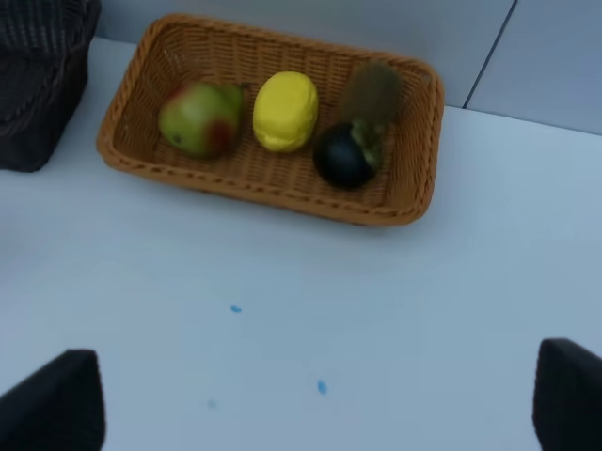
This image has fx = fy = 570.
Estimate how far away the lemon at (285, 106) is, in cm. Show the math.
True span ≈ 8.0 cm
Edges: (285, 71), (285, 151)
Span in the image = 151 − 71 = 80 px
Depth = focal length × true span ÷ span in the image = 570 × 8.0 ÷ 80 = 57.0 cm
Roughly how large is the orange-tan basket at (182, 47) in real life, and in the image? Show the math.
True span ≈ 30.6 cm
Edges: (118, 89), (437, 151)
Span in the image = √((437 − 118)² + (151 − 89)²) = 325 px
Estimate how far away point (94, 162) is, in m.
0.58
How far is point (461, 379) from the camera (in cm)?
48.9
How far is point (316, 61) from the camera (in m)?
0.59
